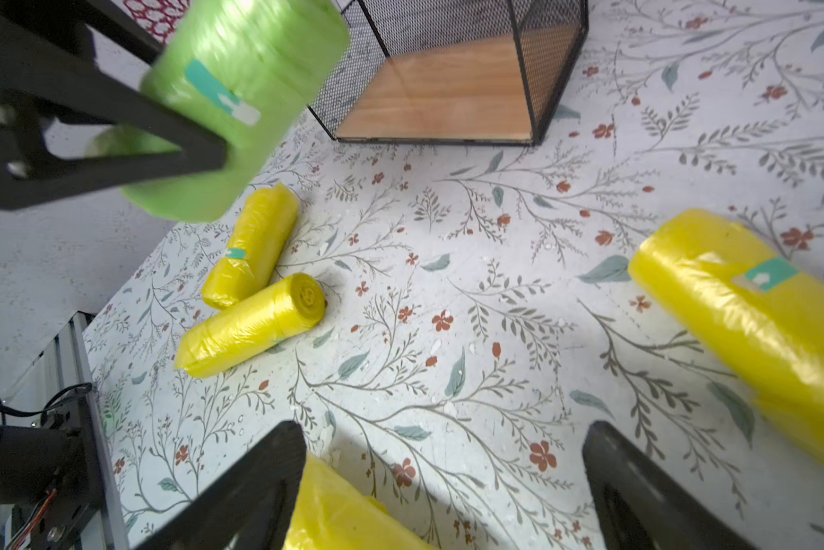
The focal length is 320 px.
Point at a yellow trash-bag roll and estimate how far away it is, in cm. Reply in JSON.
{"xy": [240, 274], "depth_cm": 32.1}
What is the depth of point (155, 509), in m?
0.273
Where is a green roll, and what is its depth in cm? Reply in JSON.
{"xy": [249, 57], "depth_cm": 14.1}
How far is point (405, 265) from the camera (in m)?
0.290
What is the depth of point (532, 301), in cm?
22.4
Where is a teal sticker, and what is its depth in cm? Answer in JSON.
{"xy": [773, 272], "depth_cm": 13.8}
